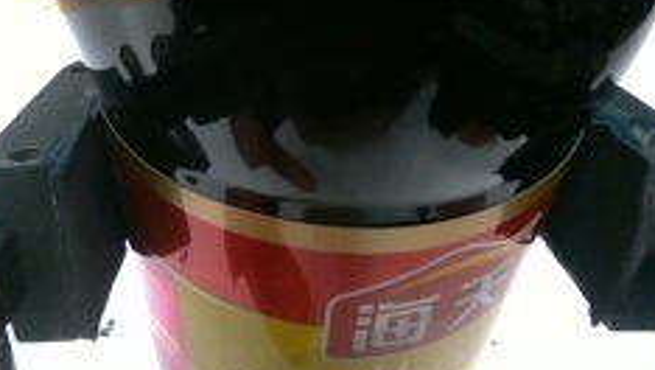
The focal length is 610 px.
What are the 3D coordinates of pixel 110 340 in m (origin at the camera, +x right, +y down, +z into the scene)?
(-0.068, 0.049, 0.190)

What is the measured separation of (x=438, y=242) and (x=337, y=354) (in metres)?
0.023

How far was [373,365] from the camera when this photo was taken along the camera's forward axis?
0.290 ft

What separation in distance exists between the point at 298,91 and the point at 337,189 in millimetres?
13

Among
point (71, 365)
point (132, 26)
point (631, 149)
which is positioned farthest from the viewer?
point (71, 365)

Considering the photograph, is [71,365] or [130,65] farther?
[71,365]

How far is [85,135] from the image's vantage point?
0.081 meters

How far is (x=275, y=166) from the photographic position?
0.067 meters

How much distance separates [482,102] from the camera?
0.063 m

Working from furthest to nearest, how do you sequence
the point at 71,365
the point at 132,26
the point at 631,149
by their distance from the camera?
1. the point at 71,365
2. the point at 631,149
3. the point at 132,26

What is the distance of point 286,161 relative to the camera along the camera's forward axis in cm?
6.6

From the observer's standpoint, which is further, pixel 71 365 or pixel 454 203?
pixel 71 365

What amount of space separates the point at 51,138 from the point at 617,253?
0.079 m

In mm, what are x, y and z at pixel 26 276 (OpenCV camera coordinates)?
(-40, 12, 78)

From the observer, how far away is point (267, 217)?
72mm

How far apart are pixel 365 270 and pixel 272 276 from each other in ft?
0.038

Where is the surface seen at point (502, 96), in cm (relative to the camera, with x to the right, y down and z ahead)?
(1.8, -0.9, 6.4)

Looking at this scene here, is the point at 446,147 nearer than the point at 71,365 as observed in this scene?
Yes

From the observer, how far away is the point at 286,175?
6.7 cm

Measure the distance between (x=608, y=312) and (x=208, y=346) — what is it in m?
0.058

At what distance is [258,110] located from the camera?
0.062 metres

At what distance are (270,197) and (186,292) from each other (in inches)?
0.99

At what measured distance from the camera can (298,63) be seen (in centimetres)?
5.8
